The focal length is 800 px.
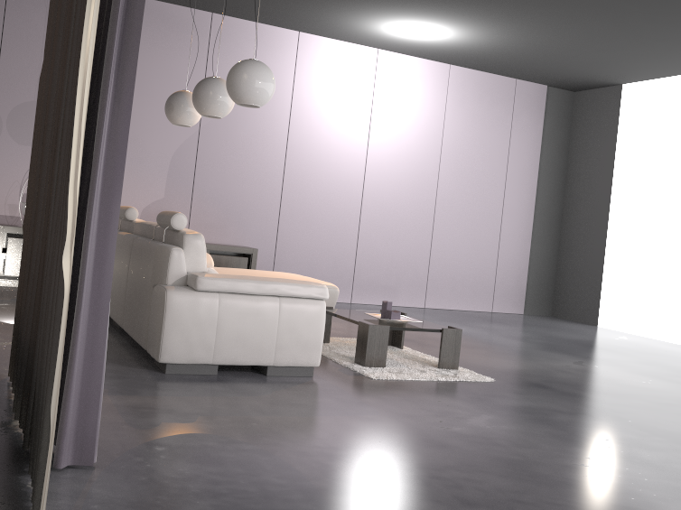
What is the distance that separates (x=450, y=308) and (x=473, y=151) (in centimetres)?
198

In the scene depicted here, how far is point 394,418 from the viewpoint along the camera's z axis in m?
3.81

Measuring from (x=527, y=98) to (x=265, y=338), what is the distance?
687 centimetres

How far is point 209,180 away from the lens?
8.55 m

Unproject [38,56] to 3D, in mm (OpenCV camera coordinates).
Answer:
(-2946, -1938, 7752)

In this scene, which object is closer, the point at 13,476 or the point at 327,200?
the point at 13,476

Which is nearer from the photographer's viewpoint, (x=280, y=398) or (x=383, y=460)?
(x=383, y=460)

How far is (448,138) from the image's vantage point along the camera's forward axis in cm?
975

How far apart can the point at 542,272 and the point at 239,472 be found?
8.33m

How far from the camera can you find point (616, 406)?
15.4 feet

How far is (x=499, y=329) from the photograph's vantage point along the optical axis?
328 inches

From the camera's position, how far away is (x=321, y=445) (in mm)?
3211

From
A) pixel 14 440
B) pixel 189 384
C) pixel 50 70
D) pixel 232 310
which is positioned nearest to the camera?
pixel 14 440

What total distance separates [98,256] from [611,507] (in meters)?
1.94

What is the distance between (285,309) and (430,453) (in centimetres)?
148

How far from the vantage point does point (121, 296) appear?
531cm

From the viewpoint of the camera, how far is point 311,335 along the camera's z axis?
4.55 m

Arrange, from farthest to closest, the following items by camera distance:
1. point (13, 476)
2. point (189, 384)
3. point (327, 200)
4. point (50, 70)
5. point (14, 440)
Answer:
point (327, 200) > point (189, 384) > point (50, 70) > point (14, 440) > point (13, 476)

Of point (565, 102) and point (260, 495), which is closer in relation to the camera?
point (260, 495)

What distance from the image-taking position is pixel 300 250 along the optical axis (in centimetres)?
905

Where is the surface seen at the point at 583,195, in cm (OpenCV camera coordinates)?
(313, -77, 1024)

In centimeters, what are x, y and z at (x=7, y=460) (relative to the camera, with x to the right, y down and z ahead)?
(-108, 67, 264)

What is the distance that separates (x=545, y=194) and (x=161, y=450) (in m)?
8.38
